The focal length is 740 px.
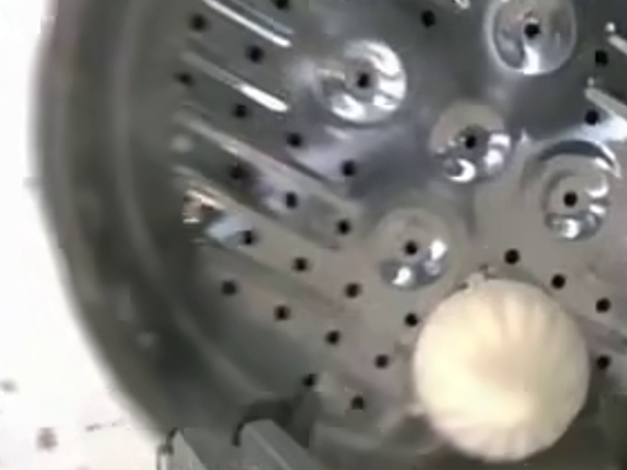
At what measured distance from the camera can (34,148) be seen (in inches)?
9.51

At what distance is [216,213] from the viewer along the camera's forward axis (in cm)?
31.6

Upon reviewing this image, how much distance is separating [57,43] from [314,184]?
11.3 cm

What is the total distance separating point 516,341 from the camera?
285 millimetres

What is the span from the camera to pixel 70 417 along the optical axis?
1.629 ft

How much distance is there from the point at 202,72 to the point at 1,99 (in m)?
0.19

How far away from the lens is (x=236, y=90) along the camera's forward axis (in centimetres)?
30.1

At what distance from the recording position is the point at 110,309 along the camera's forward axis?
260 mm

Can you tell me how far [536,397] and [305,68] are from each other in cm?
16.0

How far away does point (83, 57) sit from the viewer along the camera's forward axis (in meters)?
0.25

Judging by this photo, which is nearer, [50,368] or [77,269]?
[77,269]

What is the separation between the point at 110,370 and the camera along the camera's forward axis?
0.25 m

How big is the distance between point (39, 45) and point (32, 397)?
316 millimetres

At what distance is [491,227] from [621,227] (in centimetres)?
5.7

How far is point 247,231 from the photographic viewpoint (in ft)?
1.04

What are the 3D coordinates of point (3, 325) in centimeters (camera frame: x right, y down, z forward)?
(-18.7, 5.6, 48.3)

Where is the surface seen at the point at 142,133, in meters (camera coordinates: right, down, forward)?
(-0.066, -0.040, 0.303)

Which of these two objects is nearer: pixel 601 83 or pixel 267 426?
pixel 267 426

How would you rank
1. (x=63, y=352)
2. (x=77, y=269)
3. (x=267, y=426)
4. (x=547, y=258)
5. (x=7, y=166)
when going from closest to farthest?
(x=267, y=426) < (x=77, y=269) < (x=547, y=258) < (x=7, y=166) < (x=63, y=352)

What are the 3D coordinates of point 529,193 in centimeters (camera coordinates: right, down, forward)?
(9.2, -1.8, 30.3)

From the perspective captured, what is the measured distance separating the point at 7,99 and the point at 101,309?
23.1cm

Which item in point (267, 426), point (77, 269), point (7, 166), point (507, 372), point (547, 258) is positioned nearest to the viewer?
point (267, 426)

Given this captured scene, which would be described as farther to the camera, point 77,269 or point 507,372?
point 507,372
